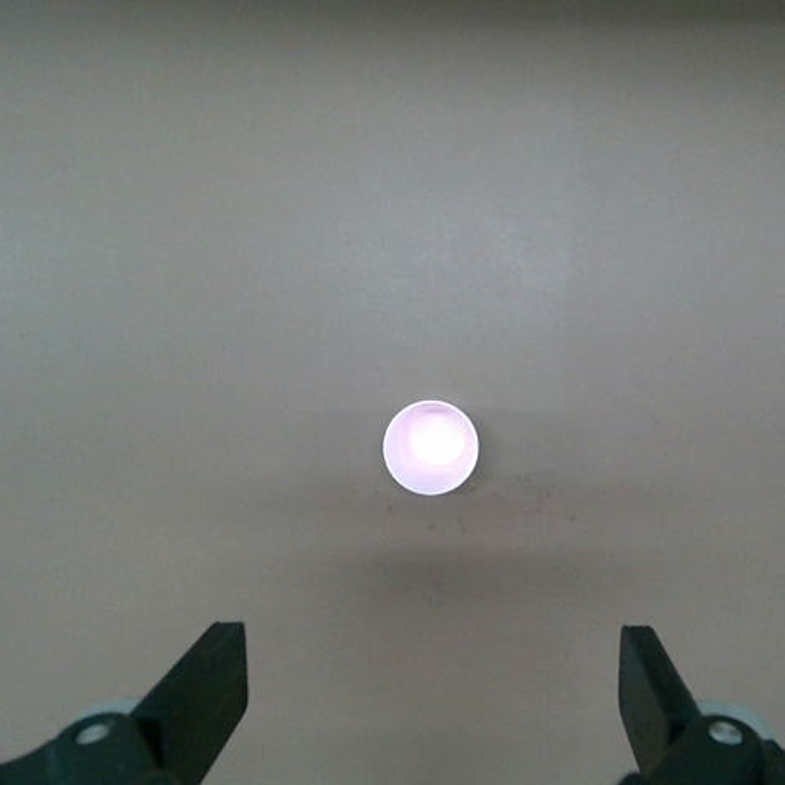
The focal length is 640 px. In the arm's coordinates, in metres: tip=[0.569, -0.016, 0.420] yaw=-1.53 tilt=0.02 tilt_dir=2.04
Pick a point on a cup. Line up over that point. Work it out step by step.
Cup: at (429, 447)
Spot straight below the gripper: (471, 430)
Gap right in the picture ≈ -0.039 m
Gap up in the picture ≈ -0.019 m
Picture right, in the arm's axes = (cos(yaw), sin(yaw)) = (cos(-1.53), sin(-1.53)) = (0.041, -0.999)
Picture up, in the arm's axes = (-sin(yaw), cos(yaw)) = (0.999, 0.041)
Move = gap right * picture right + gap up * picture up = -0.039 * (0.041, -0.999) + (-0.019) * (0.999, 0.041) = (-0.021, 0.038) m
Goal = tip + move = (0.569, -0.016) + (-0.021, 0.038) = (0.548, 0.022) m
Distance to move = sqrt((-0.021)^2 + 0.038^2) = 0.043 m
Lined up already (within 0.02 m)? 0.043 >= 0.02, so no
